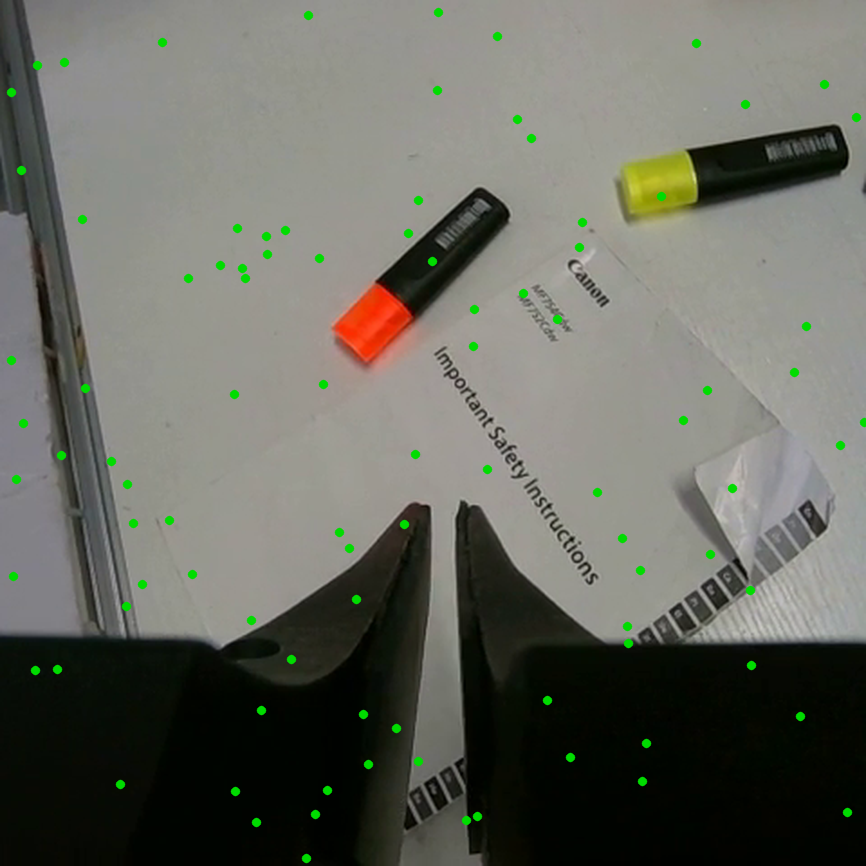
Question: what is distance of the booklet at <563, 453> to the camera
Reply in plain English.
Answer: The picture puts the booklet at <563, 453> at a depth of 12.4 in.

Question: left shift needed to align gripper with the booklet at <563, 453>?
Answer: nope

